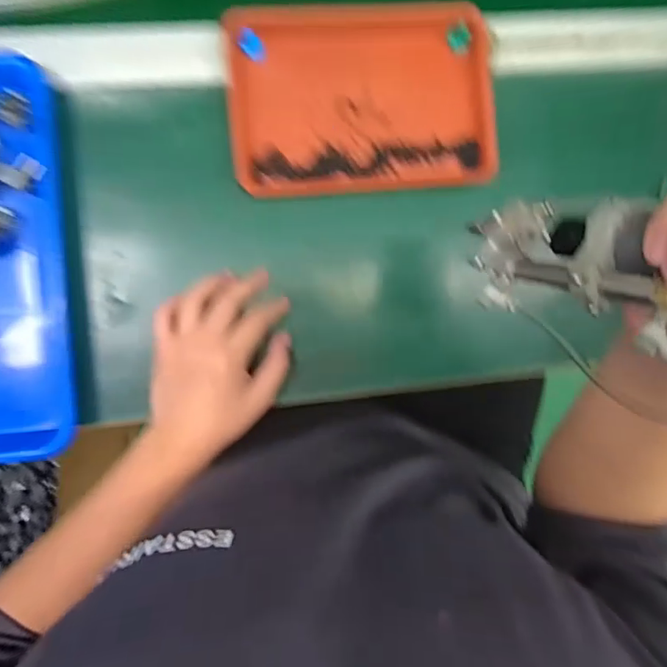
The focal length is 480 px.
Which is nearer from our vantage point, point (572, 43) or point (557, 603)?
point (557, 603)

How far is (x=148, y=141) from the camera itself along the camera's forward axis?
47.5cm

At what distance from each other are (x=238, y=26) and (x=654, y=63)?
0.409m

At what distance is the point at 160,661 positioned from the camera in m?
0.229

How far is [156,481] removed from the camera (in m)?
0.389

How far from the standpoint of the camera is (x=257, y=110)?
16.79 inches

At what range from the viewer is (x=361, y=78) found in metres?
0.436

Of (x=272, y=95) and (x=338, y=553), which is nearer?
(x=338, y=553)

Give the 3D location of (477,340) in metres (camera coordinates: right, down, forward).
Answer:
(0.169, 0.007, 0.565)

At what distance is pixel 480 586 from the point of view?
0.266 metres

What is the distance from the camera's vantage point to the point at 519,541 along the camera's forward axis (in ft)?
1.065

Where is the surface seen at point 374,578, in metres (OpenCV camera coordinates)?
(0.022, 0.131, 0.267)

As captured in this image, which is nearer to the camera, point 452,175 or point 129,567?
point 129,567

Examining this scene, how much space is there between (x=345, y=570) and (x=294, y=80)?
39.4 centimetres

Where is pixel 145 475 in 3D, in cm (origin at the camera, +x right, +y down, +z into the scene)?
(-14.7, 11.0, 38.9)

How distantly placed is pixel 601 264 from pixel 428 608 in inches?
7.47

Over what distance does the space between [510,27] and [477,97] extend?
10.8cm

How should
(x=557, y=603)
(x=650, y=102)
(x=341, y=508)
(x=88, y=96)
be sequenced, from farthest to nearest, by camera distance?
(x=650, y=102) → (x=88, y=96) → (x=341, y=508) → (x=557, y=603)

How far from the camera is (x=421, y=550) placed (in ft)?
0.953

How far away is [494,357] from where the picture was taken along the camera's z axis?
558mm

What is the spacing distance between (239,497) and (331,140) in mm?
313

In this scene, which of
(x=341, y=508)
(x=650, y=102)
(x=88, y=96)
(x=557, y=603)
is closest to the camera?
(x=557, y=603)

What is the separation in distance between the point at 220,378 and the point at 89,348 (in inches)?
5.59
